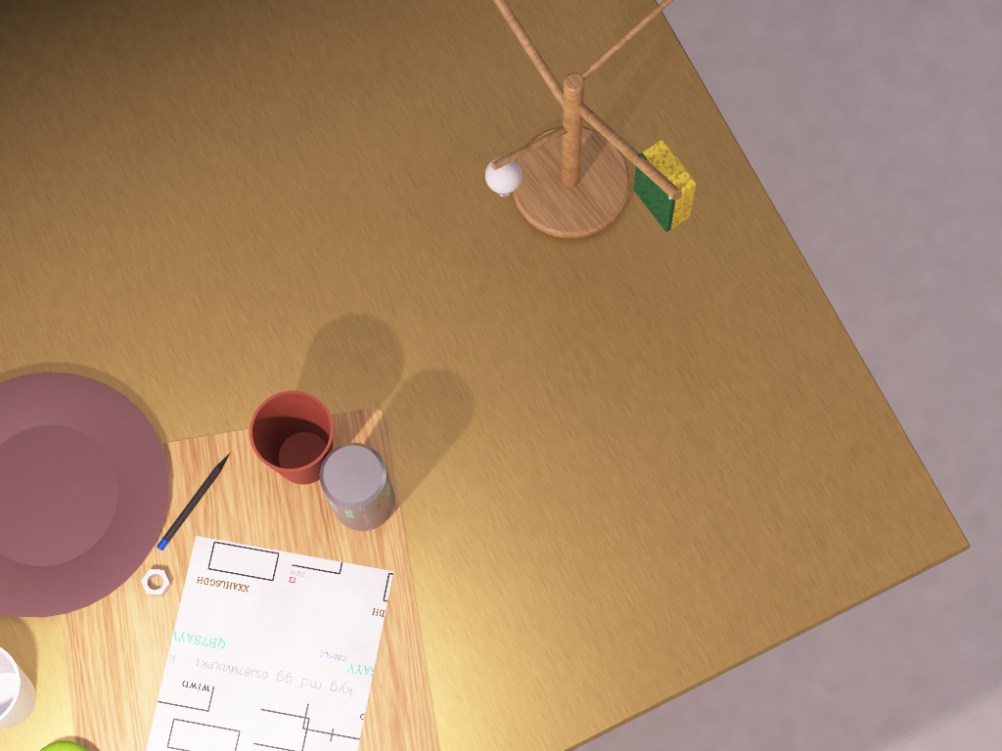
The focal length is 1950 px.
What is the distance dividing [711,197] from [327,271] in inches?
16.75

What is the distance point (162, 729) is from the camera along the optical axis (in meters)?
1.969

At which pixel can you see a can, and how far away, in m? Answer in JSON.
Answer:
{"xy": [357, 486], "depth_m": 1.910}

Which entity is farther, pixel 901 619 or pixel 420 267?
pixel 901 619

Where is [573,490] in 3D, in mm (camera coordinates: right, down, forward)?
(76, 120, 2031)

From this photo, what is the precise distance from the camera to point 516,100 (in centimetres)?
215.6

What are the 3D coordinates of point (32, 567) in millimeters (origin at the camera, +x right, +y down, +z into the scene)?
(-484, 199, 2014)

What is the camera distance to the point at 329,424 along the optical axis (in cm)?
195.0

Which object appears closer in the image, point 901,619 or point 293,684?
point 293,684

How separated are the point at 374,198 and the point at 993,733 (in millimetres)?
1176

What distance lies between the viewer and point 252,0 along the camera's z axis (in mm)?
2197

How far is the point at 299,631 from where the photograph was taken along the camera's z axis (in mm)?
1994

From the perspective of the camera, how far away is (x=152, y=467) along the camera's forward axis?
2032mm

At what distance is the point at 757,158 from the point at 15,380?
126.1 cm

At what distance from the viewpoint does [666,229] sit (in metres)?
1.901

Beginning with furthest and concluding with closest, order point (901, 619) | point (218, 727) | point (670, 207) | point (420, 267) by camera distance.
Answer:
point (901, 619) > point (420, 267) > point (218, 727) > point (670, 207)

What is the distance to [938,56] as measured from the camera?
2926mm

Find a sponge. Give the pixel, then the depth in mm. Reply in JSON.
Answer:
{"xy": [659, 197], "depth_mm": 1856}

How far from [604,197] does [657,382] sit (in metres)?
0.213
